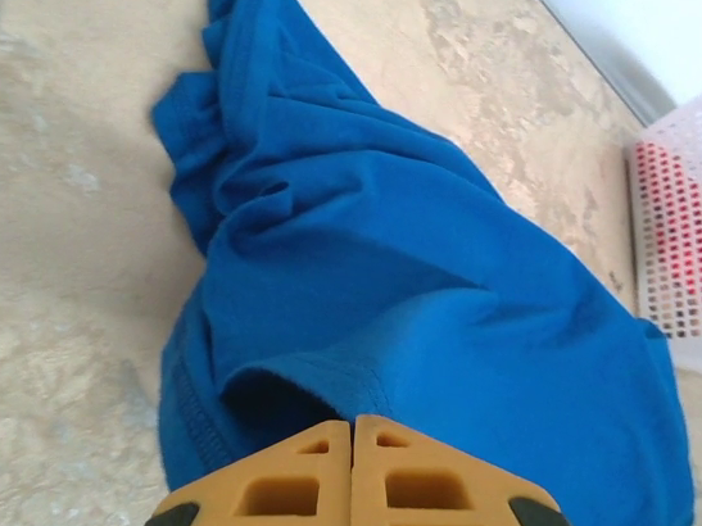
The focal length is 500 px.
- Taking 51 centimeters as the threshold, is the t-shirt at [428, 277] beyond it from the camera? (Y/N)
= N
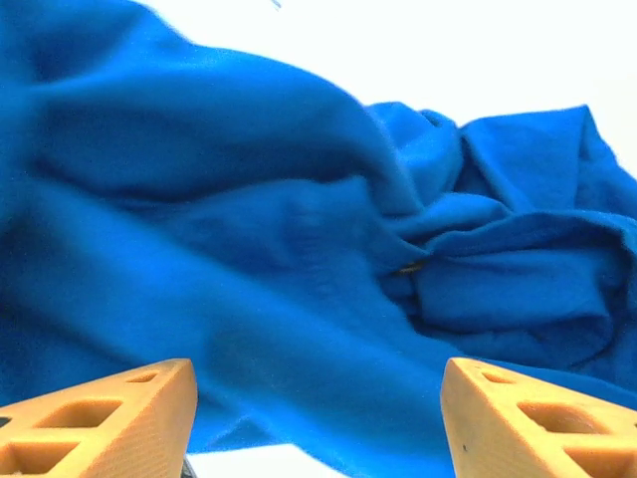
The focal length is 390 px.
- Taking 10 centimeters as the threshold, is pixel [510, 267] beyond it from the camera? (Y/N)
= Y
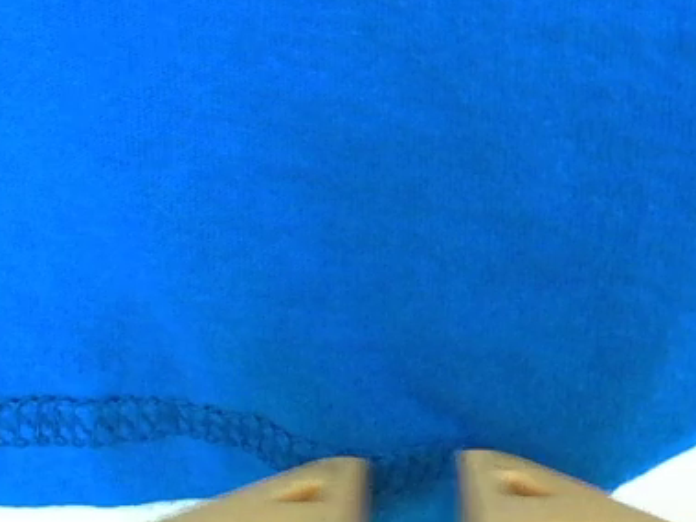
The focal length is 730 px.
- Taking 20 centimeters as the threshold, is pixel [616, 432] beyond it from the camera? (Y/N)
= N
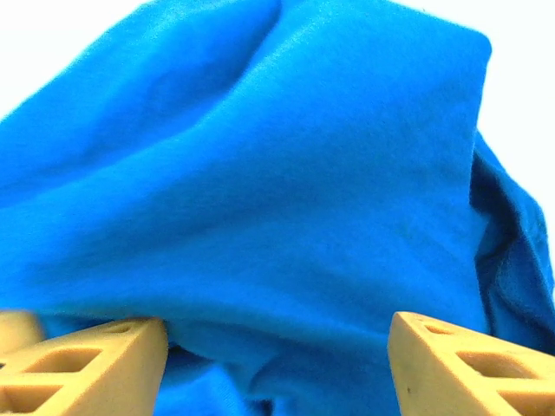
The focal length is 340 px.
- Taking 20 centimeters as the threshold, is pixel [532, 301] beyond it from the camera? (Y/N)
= N
